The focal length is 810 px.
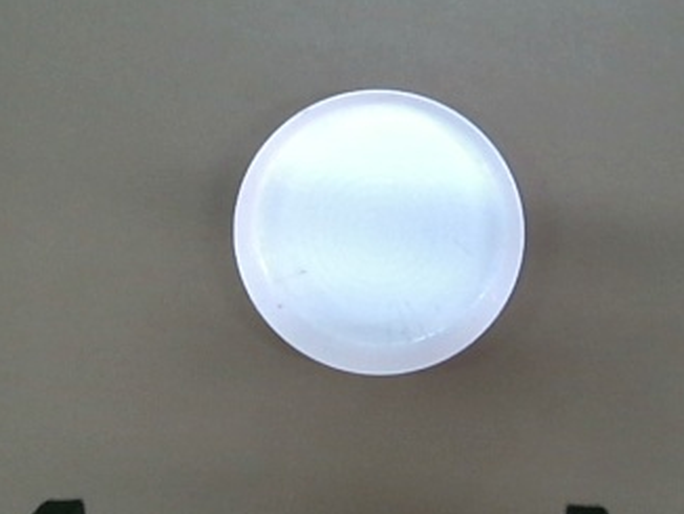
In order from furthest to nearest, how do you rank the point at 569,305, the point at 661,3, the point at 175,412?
the point at 175,412, the point at 569,305, the point at 661,3

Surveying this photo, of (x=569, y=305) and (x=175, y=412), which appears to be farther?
(x=175, y=412)

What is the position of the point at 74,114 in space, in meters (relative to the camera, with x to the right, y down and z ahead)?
(-0.175, -0.094, 0.541)

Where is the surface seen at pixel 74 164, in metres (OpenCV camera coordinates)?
(-0.177, -0.062, 0.548)

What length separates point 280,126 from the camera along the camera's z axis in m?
0.53

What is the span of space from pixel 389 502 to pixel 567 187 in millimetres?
253

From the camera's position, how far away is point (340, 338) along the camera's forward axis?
54.8 cm

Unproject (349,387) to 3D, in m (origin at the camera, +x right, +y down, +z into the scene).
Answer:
(0.006, 0.089, 0.563)

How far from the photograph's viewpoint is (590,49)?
499 mm

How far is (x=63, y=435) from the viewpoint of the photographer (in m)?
0.59

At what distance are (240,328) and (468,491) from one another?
0.20m

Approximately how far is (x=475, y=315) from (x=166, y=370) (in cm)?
21.6

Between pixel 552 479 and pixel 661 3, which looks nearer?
pixel 661 3

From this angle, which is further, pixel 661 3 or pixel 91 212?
pixel 91 212

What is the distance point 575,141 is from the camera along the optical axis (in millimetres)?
512

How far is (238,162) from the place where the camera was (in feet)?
1.76

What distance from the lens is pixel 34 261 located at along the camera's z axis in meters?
0.56

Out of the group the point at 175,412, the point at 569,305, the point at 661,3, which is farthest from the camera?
the point at 175,412

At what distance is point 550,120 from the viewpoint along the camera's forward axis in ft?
1.68

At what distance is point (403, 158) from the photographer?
0.52m

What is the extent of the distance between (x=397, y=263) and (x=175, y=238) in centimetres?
15.0

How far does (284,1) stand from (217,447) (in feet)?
1.01

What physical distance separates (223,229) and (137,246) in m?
0.06
